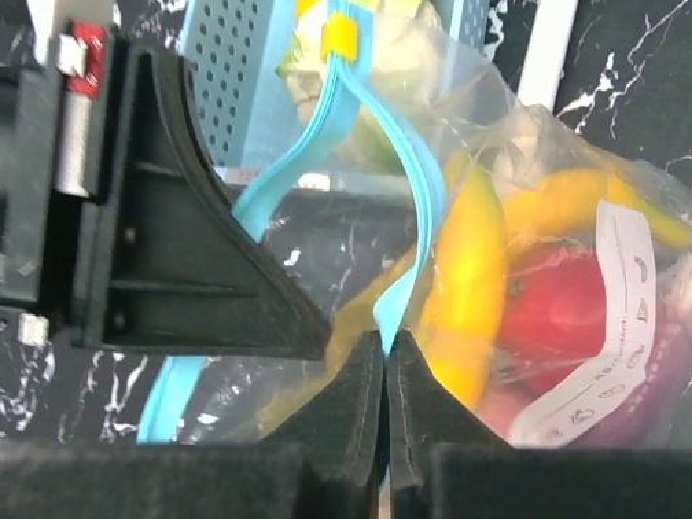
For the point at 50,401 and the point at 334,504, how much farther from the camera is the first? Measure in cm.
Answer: 51.4
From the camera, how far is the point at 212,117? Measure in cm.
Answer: 46.6
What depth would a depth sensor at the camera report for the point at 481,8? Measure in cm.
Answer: 39.9
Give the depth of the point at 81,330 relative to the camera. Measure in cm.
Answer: 19.7
